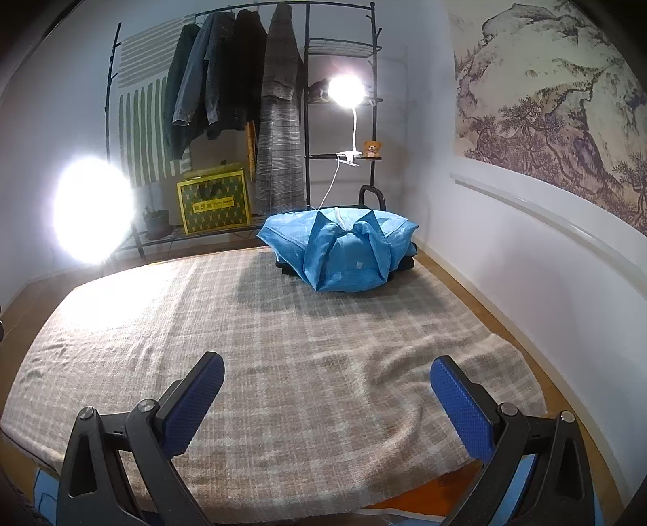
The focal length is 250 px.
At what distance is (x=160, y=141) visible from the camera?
2.762 ft

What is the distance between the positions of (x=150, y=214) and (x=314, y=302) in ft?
3.672

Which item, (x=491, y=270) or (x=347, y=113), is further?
(x=347, y=113)

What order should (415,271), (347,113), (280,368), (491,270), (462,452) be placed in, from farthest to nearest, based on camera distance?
1. (347,113)
2. (491,270)
3. (415,271)
4. (280,368)
5. (462,452)

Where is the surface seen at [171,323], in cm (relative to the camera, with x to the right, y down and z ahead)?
(-29.8, 9.1, 40.3)

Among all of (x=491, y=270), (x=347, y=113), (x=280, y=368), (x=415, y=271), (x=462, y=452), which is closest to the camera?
(x=462, y=452)

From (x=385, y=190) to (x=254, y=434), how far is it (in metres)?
1.699

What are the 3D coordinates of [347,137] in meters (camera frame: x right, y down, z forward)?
(0.137, -0.874, 1.368)

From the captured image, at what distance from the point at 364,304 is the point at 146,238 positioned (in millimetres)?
1240

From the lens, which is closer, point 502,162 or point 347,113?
point 502,162

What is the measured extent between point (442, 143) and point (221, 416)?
4.663 ft

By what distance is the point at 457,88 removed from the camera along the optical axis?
31.24 inches

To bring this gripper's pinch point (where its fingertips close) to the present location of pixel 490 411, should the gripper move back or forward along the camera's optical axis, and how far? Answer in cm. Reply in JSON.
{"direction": "back", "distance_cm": 6.8}

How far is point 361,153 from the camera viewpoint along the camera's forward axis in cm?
99.0

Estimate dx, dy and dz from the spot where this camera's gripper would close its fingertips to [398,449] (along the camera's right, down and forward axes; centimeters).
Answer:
(8.3, 16.3, 9.5)

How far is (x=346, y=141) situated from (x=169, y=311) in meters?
1.401

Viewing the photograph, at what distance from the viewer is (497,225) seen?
83.7 cm

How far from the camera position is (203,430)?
9.35 inches

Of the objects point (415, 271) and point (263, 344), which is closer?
point (263, 344)

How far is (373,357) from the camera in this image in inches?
13.68

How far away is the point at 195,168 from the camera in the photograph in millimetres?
1044

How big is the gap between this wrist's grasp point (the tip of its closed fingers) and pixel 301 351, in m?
0.254

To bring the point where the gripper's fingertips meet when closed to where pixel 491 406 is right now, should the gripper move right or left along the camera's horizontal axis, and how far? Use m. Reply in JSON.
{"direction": "right", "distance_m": 0.057}

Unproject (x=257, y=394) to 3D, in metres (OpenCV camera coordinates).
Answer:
(-0.092, 0.159, 0.296)

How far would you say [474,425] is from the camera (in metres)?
0.063

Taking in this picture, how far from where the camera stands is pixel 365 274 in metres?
0.479

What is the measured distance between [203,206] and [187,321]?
0.798 m
